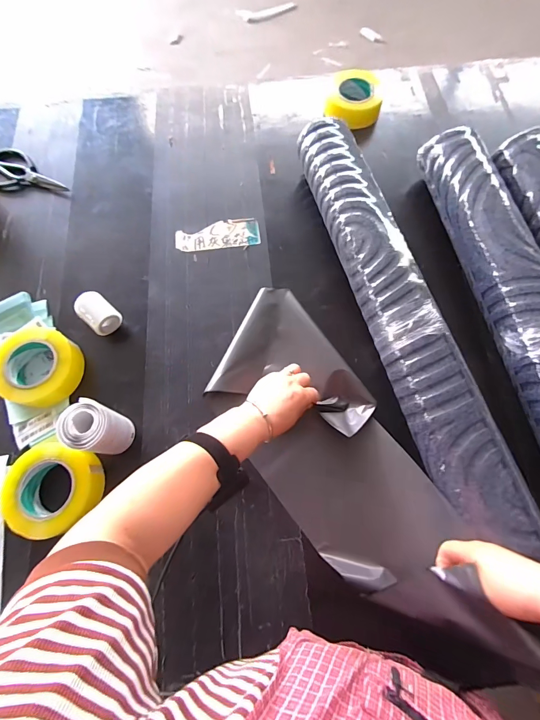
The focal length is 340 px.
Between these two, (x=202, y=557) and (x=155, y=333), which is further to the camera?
(x=155, y=333)

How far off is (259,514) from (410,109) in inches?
37.25

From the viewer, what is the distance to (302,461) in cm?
54.5

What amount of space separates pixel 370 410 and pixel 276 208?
459 millimetres

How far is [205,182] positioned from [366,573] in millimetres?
785

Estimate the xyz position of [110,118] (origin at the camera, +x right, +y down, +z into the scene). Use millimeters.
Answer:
(-378, -574, 813)

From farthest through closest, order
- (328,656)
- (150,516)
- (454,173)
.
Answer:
(454,173)
(150,516)
(328,656)

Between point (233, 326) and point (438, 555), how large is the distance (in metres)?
0.463

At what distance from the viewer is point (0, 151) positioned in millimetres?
763

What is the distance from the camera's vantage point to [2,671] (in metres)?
0.192

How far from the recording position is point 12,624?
0.738 feet

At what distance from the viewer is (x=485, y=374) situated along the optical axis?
62.9 centimetres

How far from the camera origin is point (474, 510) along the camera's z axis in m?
0.439

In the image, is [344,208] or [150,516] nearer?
[150,516]

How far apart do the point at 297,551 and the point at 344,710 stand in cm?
27.5

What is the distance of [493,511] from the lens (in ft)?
1.412

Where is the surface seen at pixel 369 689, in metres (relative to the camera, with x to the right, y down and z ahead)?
(0.074, 0.246, 0.255)

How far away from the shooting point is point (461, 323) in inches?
25.83

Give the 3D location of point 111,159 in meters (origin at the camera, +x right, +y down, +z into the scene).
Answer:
(-0.353, -0.448, 0.763)

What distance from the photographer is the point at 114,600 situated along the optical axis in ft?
0.832

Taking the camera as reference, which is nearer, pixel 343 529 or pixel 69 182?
pixel 343 529

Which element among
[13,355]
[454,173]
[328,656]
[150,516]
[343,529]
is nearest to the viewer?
[328,656]

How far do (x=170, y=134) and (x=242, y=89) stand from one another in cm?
22.2
